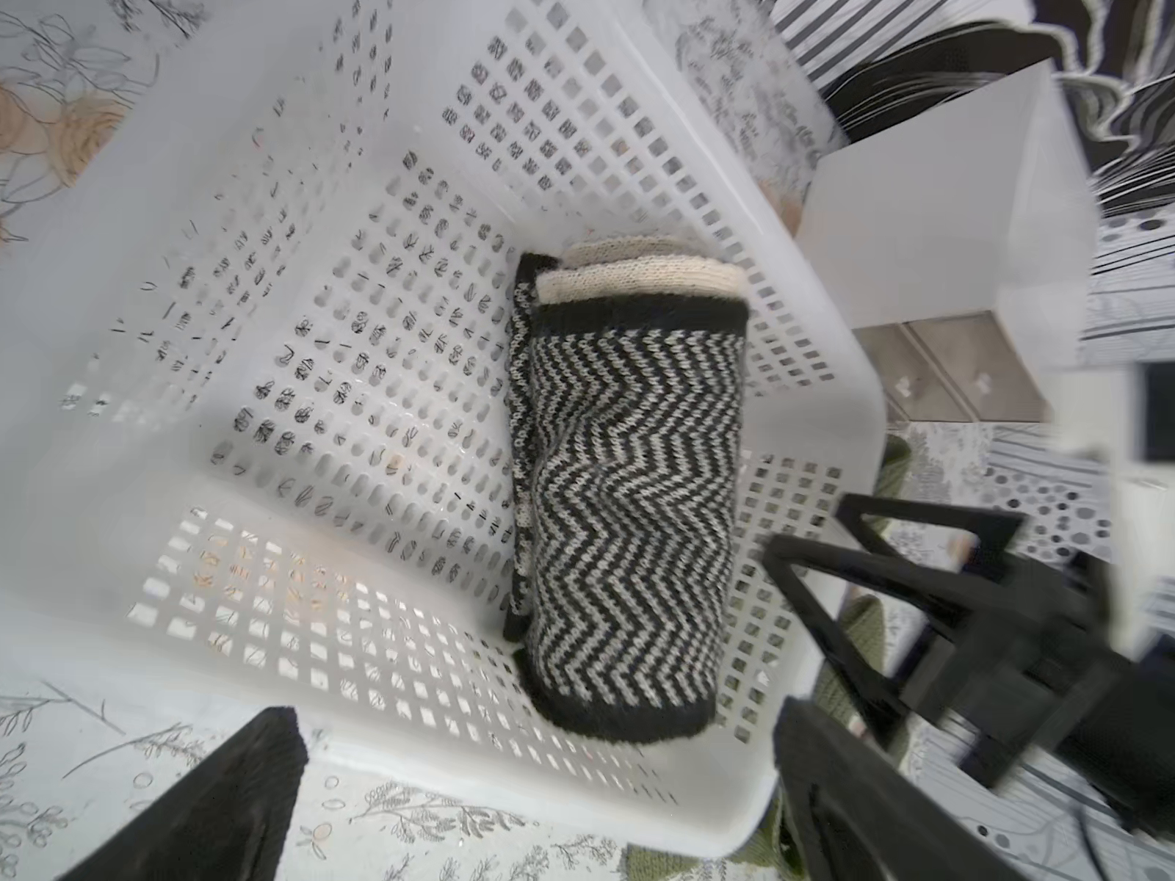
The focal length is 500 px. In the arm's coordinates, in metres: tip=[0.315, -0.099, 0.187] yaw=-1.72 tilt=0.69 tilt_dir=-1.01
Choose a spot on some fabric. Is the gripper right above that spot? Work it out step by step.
Fabric: at (632, 396)
Going straight down, the gripper lands at: (341, 537)
Gap right in the picture ≈ 0.114 m
Gap up in the picture ≈ 0.065 m
Picture right, in the arm's axes = (cos(yaw), sin(yaw)) = (cos(-1.72), sin(-1.72)) = (-0.149, -0.989)
Picture up, in the arm's axes = (-sin(yaw), cos(yaw)) = (0.989, -0.149)
Move = gap right × picture right + gap up × picture up = 0.114 × (-0.149, -0.989) + 0.065 × (0.989, -0.149) = (0.047, -0.122) m
New position = tip + move = (0.315, -0.099) + (0.047, -0.122) = (0.362, -0.221) m
Length of the move = √(0.047² + (-0.122)²) = 0.131 m
Lined up (within 0.02 m)? 0.131 ≥ 0.02, so no
